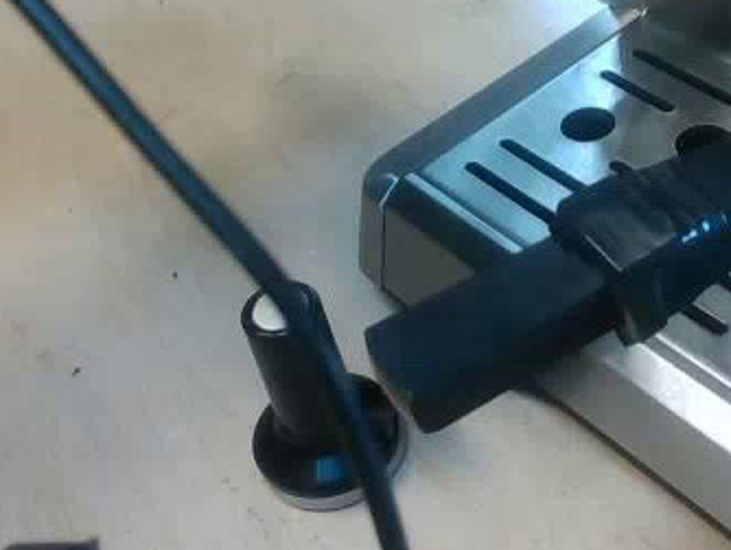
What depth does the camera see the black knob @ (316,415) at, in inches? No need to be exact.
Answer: It's roughly 16 inches from the lens.
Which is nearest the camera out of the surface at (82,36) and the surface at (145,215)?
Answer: The surface at (145,215) sits closer.
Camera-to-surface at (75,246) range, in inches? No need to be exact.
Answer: About 22 inches.
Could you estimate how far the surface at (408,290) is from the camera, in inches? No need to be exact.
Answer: The surface at (408,290) sits about 18 inches away.
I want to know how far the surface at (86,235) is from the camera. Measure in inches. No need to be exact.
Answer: Roughly 22 inches from the viewpoint.
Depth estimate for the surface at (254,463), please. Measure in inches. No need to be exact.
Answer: About 18 inches.
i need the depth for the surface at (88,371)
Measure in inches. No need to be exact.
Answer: The depth is 20 inches.
